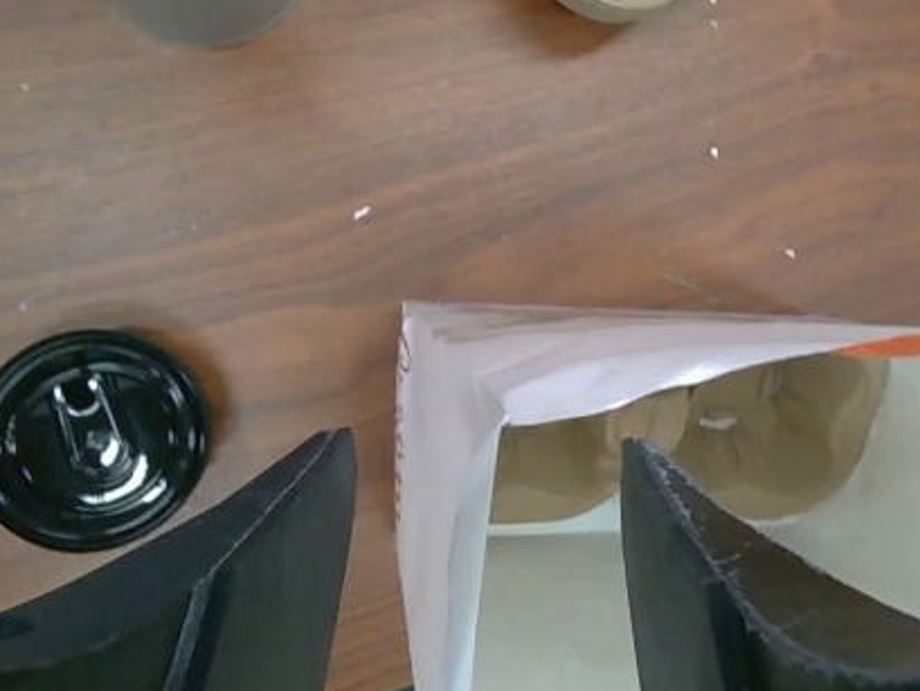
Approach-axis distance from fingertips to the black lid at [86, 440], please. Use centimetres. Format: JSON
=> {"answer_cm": 12.2}
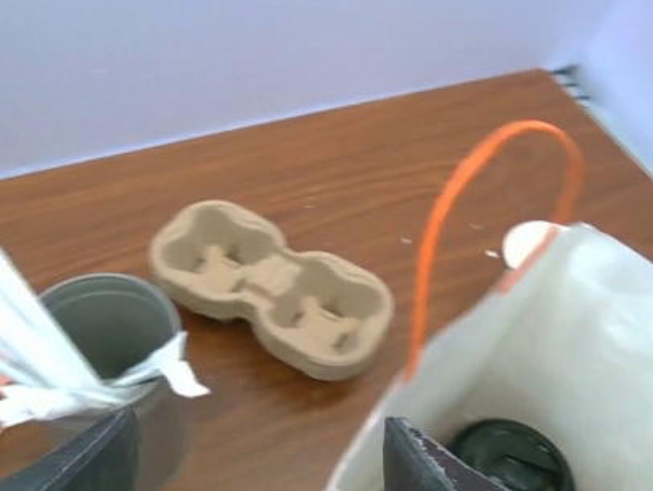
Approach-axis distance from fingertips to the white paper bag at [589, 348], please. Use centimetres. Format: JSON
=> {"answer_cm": 15.2}
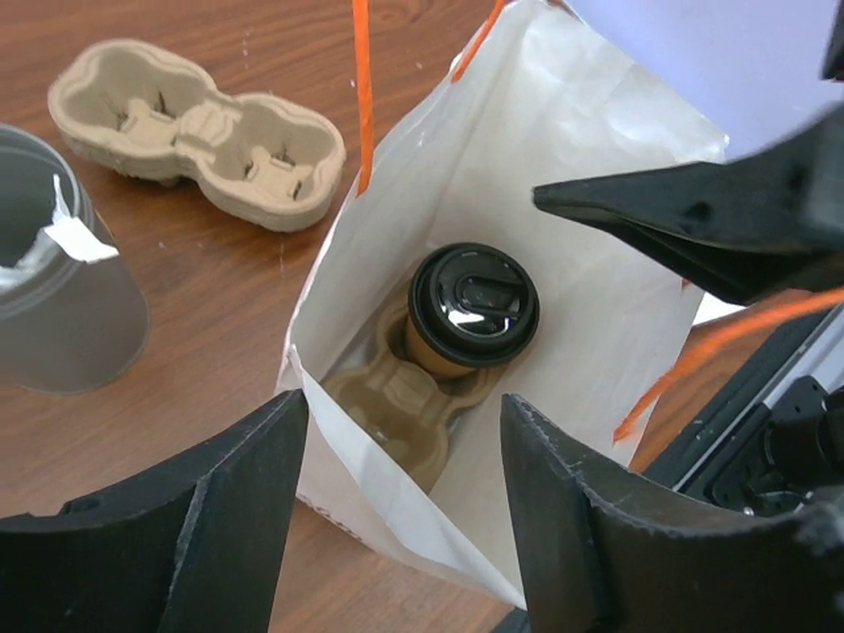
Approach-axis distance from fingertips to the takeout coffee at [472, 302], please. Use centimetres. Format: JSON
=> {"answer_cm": 15.0}
